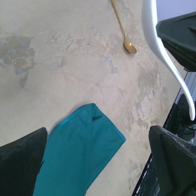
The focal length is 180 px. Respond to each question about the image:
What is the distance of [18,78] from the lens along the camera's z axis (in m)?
0.356

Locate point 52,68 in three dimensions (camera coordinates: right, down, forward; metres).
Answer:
(-0.101, -0.065, 0.400)

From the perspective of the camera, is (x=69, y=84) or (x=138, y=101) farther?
(x=138, y=101)

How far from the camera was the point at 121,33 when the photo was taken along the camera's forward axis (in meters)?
0.556

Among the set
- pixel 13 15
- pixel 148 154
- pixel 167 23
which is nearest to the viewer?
pixel 167 23

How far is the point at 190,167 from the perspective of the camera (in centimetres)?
8.1

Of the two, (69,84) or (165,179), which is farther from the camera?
(69,84)

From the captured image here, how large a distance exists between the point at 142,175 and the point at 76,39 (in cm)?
40.2

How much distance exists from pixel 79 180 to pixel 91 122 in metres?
0.118

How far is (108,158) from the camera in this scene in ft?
1.321

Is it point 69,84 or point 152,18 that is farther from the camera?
point 69,84

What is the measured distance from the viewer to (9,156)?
0.307 feet

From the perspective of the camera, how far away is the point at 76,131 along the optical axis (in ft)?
1.222

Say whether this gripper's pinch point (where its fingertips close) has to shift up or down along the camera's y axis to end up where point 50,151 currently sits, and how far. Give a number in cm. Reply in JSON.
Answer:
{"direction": "down", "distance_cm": 7.6}

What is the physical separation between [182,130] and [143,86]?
0.220 meters

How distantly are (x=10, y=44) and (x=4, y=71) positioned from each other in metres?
0.061

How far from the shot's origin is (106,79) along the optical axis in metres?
0.476

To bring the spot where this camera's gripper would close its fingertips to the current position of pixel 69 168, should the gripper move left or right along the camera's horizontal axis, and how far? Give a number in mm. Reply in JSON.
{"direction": "left", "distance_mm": 58}

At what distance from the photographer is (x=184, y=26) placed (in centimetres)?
16.8

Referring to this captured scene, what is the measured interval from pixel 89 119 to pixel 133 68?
0.816 feet

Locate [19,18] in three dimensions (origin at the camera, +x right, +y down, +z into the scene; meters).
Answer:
(-0.167, -0.170, 0.388)

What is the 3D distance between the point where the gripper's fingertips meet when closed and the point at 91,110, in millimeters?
261

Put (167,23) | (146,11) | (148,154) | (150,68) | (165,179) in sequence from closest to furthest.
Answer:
1. (165,179)
2. (146,11)
3. (167,23)
4. (148,154)
5. (150,68)

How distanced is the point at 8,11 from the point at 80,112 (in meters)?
0.261

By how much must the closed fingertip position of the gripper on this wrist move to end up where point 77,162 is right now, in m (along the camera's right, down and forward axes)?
(-0.044, 0.103, 0.208)

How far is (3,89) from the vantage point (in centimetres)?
33.8

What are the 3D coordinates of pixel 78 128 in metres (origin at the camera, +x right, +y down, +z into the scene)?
(-0.040, 0.064, 0.377)
